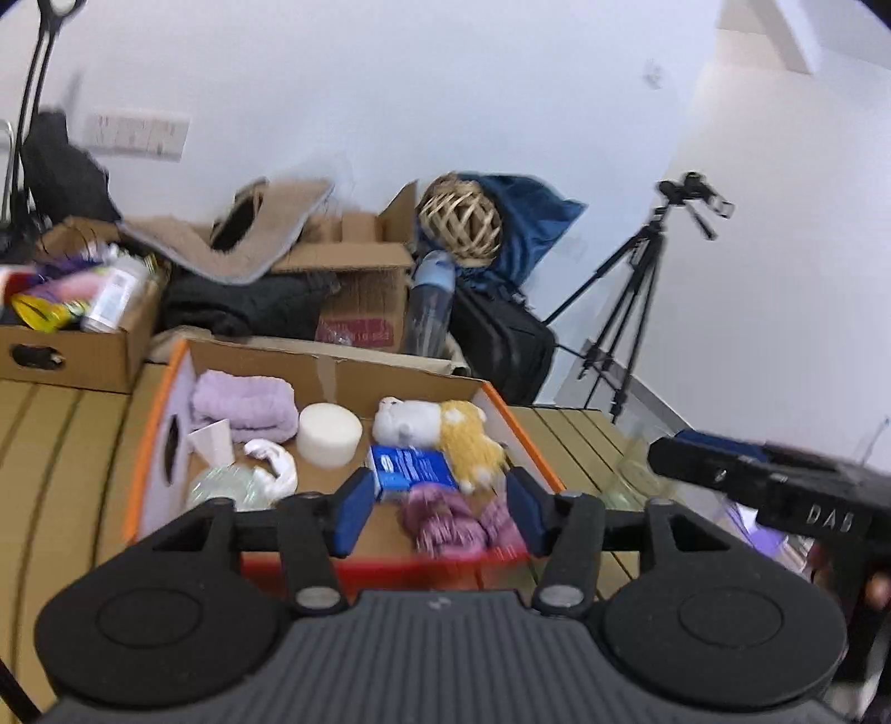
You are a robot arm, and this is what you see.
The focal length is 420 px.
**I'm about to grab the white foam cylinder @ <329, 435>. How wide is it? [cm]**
~5.8 centimeters

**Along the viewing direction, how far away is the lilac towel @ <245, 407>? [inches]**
~13.2 inches

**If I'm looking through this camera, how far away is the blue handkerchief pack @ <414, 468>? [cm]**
~37.0 centimeters

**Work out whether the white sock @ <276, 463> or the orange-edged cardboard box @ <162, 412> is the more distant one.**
The white sock

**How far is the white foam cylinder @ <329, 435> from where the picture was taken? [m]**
~0.359 meters

